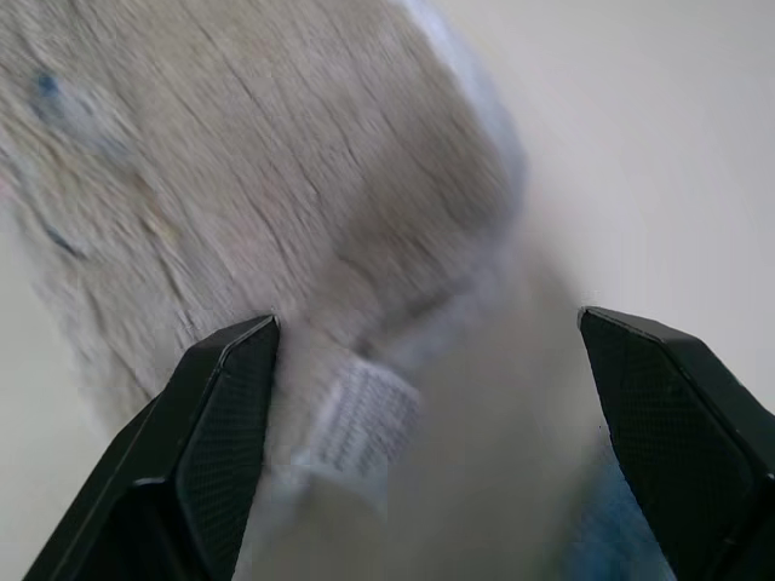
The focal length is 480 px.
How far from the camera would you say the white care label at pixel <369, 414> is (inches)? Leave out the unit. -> 3.7
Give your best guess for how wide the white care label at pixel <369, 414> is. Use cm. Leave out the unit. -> 1.8
